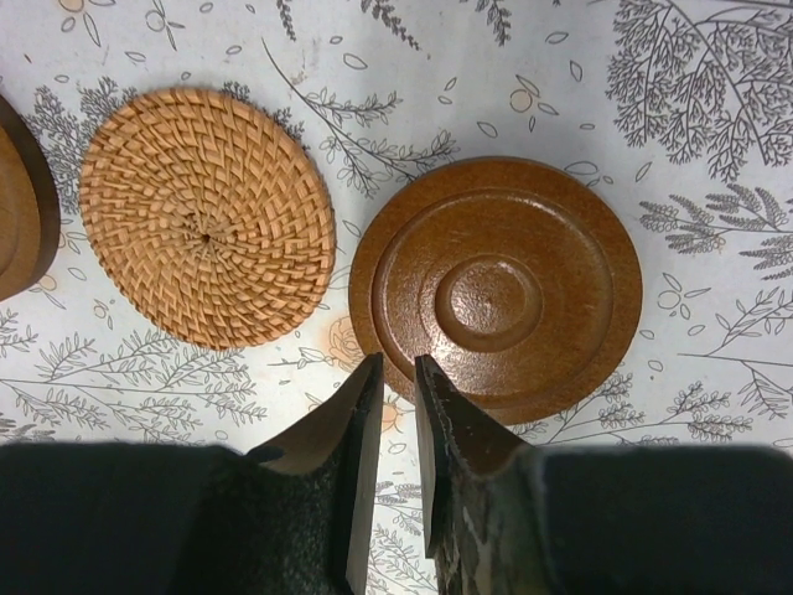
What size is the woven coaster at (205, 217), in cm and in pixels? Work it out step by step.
Actual span ≈ 10.6 cm
Edge pixels: (130, 102), (289, 333)
Apparent span = sqrt((289 - 130)^2 + (333 - 102)^2) = 280 px
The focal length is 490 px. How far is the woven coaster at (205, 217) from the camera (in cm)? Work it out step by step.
Distance from the camera = focal length * actual span / apparent span = 490 * 10.6 / 280 = 18.6 cm
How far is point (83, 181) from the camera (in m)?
0.192
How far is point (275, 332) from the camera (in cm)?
20.9
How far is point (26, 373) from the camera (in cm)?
24.5
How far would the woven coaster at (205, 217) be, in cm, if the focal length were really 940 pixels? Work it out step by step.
Distance from the camera = focal length * actual span / apparent span = 940 * 10.6 / 280 = 35.6 cm
